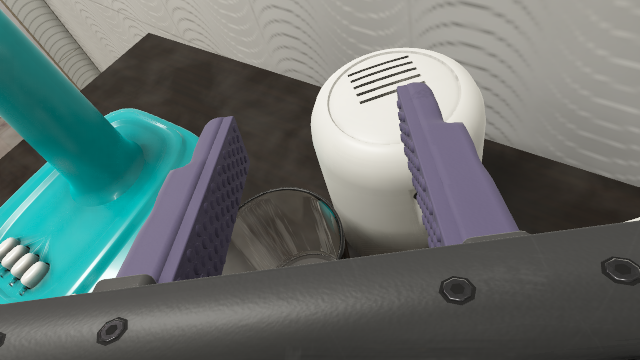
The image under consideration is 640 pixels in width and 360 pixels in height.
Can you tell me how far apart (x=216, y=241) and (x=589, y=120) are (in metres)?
0.46

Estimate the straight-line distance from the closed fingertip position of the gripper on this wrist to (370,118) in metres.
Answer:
0.10

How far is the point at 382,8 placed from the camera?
0.52 meters

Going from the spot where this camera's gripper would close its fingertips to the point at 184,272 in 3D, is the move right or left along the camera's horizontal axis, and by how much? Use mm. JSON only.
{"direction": "left", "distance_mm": 29}

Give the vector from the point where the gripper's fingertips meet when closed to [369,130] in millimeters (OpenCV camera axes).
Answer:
(28, -9, 93)

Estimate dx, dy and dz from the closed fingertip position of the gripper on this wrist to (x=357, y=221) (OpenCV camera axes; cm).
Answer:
(2.5, 4.6, 14.0)

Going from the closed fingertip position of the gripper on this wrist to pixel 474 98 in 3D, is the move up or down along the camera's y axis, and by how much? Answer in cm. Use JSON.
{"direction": "up", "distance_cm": 2.7}

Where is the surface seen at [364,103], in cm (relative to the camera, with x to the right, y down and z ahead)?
(2.6, -4.5, 25.5)

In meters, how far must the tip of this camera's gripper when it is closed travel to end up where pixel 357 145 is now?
0.09

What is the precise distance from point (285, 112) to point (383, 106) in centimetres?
21.8

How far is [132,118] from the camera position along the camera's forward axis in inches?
16.86

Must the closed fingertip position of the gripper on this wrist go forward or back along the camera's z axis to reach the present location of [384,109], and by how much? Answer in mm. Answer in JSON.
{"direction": "forward", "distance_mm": 97}

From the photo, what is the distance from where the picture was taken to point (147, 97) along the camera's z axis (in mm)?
521

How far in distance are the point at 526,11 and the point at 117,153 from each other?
0.39 metres

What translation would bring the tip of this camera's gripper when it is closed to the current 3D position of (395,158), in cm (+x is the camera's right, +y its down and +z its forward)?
(4.1, 0.7, 8.3)

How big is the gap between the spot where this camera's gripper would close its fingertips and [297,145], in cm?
27.3

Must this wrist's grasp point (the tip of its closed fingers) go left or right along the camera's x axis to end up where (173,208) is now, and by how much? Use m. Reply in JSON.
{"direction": "left", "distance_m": 0.037}

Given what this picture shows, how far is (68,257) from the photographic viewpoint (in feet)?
1.17

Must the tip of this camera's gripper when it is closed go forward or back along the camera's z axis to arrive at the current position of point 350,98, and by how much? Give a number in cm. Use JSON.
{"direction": "forward", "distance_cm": 10.9}

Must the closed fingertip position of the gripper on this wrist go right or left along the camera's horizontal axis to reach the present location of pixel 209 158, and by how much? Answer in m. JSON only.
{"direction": "left", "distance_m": 0.032}
